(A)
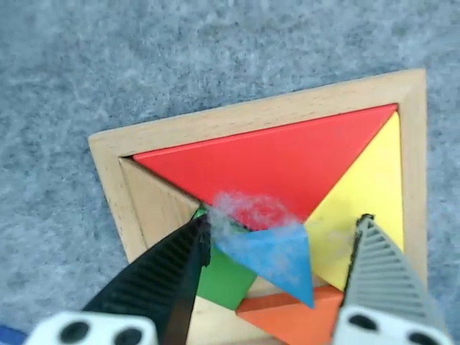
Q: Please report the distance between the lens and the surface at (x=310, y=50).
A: 4.5 in
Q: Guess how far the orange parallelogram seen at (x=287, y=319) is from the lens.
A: 5.5 in
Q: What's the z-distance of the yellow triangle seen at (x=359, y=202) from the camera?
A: 4.8 in
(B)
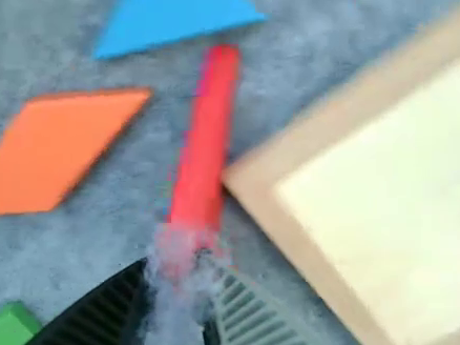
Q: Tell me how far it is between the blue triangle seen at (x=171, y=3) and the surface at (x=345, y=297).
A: 4.3 in
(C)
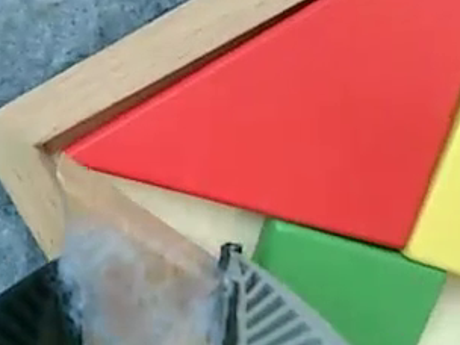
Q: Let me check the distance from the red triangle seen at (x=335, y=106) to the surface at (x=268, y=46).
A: 0.6 in
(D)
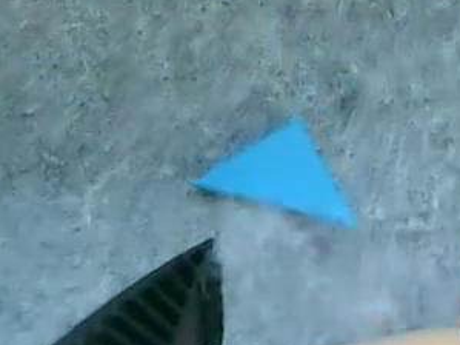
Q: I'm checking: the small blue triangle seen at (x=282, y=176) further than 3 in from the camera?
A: yep
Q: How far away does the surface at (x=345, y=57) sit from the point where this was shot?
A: 7.8 in
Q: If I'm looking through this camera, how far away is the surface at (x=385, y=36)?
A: 7.8 in
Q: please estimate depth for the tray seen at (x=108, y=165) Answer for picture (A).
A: 4.7 in
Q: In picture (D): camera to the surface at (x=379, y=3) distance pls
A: 7.9 in
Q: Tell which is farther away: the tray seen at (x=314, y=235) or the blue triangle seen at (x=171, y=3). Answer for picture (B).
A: the tray
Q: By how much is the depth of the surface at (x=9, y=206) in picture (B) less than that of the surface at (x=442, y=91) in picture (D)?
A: 2.3 in
